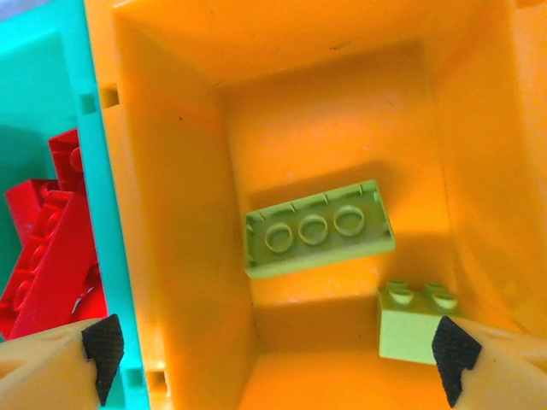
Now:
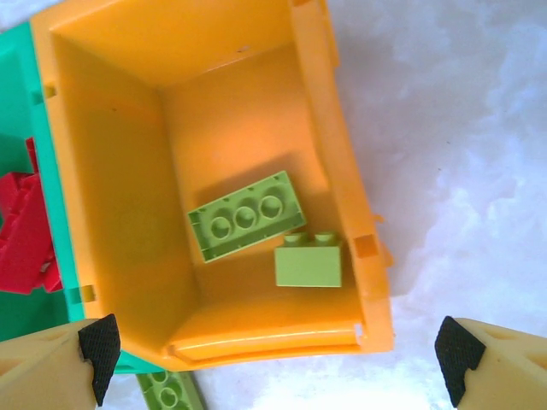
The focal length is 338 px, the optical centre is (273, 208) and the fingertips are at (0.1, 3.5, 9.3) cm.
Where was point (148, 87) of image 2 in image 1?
[209, 84]
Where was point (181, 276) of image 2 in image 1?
[241, 316]
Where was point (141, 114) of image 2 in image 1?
[205, 119]
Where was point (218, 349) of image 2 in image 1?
out of view
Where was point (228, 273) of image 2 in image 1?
[296, 313]
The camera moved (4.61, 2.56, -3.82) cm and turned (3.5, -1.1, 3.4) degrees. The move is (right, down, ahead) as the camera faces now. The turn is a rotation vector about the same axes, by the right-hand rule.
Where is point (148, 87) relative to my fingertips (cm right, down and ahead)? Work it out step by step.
In image 1: (209, 84)
Lens distortion: small
Without the rotation = (209, 84) rotated by (-3.5, 1.1, -3.4) degrees = (210, 111)
Parallax in x = 210 − 148 = 62 px
Pixels from centre = 210 − 273 = -63 px
Depth = (focal length × move right − pixels from centre × move ahead) / parallax = (338 × 4.61 − (-63) × (-3.82)) / 62 = (1558.18 − 240.66) / 62 = 1317.52 / 62 = 21.3 cm
Right of the camera = (x − centre x) × depth / focal length = (148 − 273) × 21.3 / 338 = -7.9 cm
Down from the camera = (y − centre y) × depth / focal length = (87 − 208) × 21.3 / 338 = -7.6 cm
From the fingertips = (right, down, depth) − fingertips = (-7.9, -7.6, 21.3) − (0.1, 3.5, 9.3) = (-8.0, -11.1, 12.0) cm
Is that point where the fingertips would close? no
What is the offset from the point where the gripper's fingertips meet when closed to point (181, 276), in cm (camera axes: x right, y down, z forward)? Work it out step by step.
In image 1: (241, 316)
Lens distortion: small
Without the rotation = (241, 316) rotated by (-3.5, 1.1, -3.4) degrees = (254, 341)
Parallax in x = 254 − 181 = 73 px
Pixels from centre = 254 − 273 = -19 px
Depth = (focal length × move right − pixels from centre × move ahead) / parallax = (338 × 4.61 − (-19) × (-3.82)) / 73 = (1558.18 − 72.58) / 73 = 1485.6 / 73 = 20.4 cm
Right of the camera = (x − centre x) × depth / focal length = (181 − 273) × 20.4 / 338 = -5.6 cm
Down from the camera = (y − centre y) × depth / focal length = (276 − 208) × 20.4 / 338 = 4.1 cm
From the fingertips = (right, down, depth) − fingertips = (-5.6, 4.1, 20.4) − (0.1, 3.5, 9.3) = (-5.7, 0.6, 11.1) cm
Is that point where the fingertips would close? no
